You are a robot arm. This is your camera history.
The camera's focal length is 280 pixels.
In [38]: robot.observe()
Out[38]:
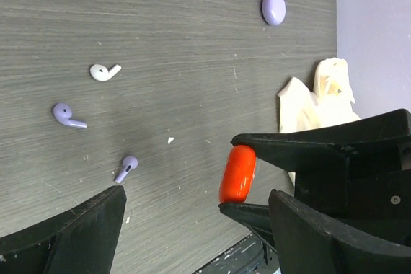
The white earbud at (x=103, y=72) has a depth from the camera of twenty-seven centimetres.
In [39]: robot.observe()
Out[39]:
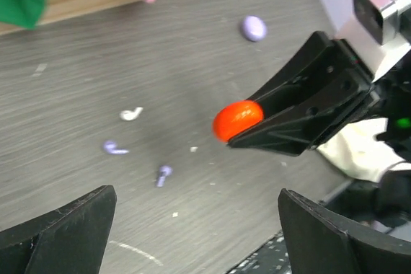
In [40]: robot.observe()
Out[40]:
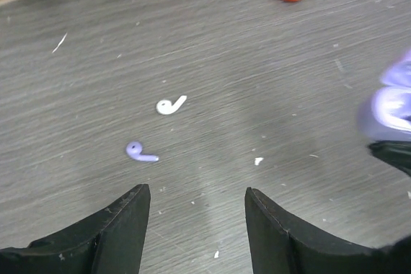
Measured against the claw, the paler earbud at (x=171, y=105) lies left.
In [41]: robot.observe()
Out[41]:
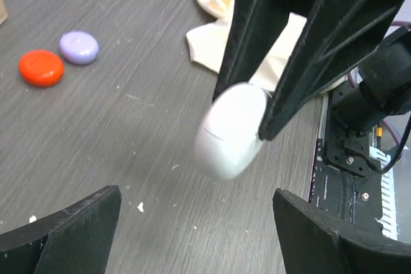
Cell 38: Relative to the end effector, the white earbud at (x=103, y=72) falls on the left.
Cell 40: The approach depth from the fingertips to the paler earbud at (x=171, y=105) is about fourteen centimetres.
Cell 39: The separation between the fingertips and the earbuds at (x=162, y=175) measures twenty-six centimetres.
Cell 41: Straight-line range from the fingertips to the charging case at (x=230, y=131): five centimetres.
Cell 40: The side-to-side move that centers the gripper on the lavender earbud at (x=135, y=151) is six centimetres left.
